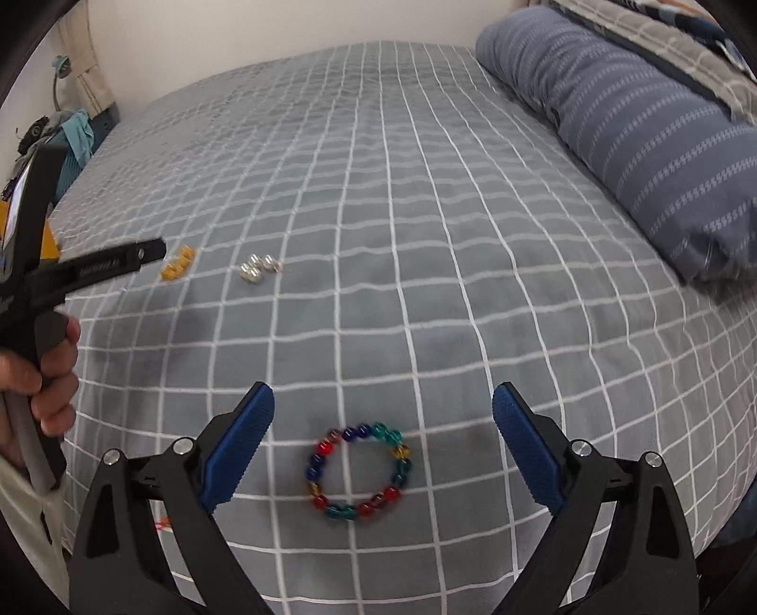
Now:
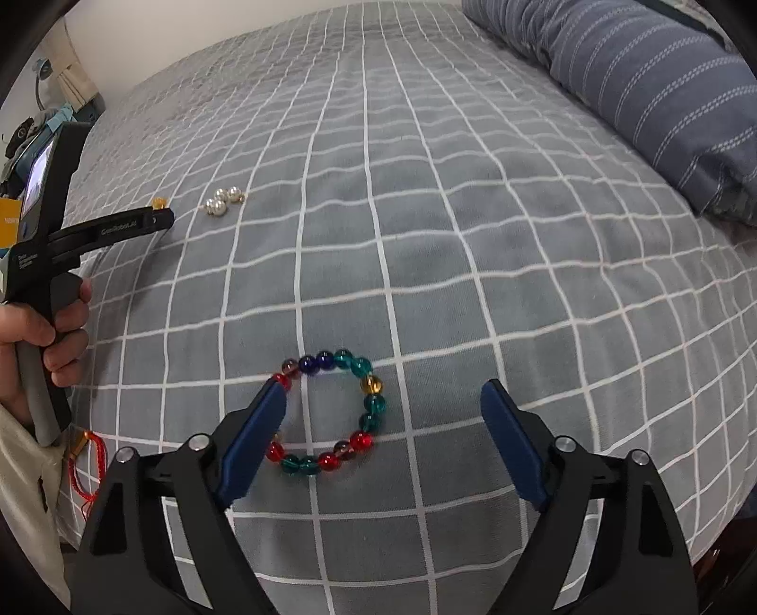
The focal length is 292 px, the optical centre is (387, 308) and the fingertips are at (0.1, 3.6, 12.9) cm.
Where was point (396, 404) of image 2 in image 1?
[419, 466]
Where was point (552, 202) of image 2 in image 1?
[554, 292]
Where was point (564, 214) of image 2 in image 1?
[562, 302]
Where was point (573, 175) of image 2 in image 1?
[574, 262]
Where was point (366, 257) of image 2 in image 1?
[397, 345]
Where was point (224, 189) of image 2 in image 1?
[259, 256]
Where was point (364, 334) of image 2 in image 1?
[395, 411]
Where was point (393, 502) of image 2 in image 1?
[416, 538]
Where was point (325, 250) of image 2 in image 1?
[361, 335]
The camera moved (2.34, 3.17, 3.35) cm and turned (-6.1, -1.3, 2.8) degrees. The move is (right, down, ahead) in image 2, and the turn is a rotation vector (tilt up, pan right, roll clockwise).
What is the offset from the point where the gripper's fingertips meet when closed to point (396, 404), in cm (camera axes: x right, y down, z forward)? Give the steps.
Same point in image 1: (419, 466)
Lens distortion: too large to triangulate
Estimated depth: about 13.2 cm
Right of the camera: about 0.4 cm
Down from the camera: about 4.5 cm
Offset = (right, down, depth) - fingertips = (0.4, 4.5, 13.2) - (0.1, 3.6, 12.9) = (0.3, 0.9, 0.3) cm
Would the fingertips close on that exact spot? yes
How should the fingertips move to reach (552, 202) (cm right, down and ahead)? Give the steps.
Same point in image 1: (554, 292)
Lens distortion: too large to triangulate
Estimated depth: about 17.0 cm
Right of the camera: about 11.5 cm
Down from the camera: about -7.4 cm
Offset = (right, down, depth) - fingertips = (11.5, -7.4, 17.0) - (0.1, 3.6, 12.9) = (11.4, -11.0, 4.1) cm
Would the fingertips close on that exact spot? no
